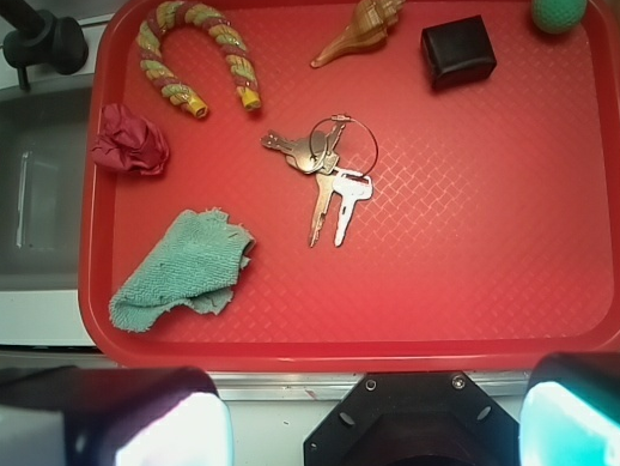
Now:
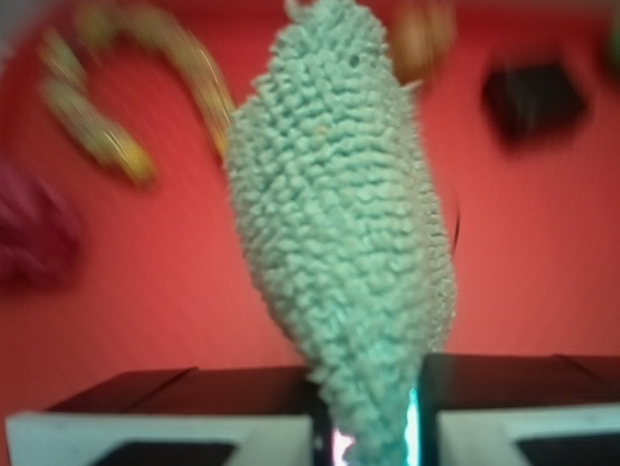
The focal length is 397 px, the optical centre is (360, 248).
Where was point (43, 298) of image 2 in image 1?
[148, 184]
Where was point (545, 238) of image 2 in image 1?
[450, 153]
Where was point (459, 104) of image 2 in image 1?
[403, 56]
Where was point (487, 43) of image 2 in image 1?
[434, 4]
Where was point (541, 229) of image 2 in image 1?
[448, 146]
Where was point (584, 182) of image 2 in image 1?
[489, 113]
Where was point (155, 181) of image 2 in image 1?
[206, 115]
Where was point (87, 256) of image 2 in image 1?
[171, 160]
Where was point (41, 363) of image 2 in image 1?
[149, 219]
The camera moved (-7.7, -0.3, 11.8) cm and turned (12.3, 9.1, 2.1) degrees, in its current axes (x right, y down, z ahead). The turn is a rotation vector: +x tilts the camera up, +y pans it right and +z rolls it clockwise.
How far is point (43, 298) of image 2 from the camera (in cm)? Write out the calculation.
Same point in image 1: (148, 184)
Lens distortion: too large to triangulate
Estimated depth ≈ 16.8 cm
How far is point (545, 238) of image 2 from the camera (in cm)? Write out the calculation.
Same point in image 1: (450, 153)
Lens distortion: small
Corrected for the turn = (450, 153) rotated by (-12.3, -9.1, -2.1) degrees = (382, 239)
Parallax in x = 382 - 545 = -163 px
Pixels from centre = 382 - 360 = 22 px
Depth = (focal length × move right - pixels from centre × move ahead) / parallax = (397 × (-7.7) - 22 × 11.8) / (-163) = (-3056.9 - 259.6) / (-163) = -3316.5 / (-163) = 20.3 cm
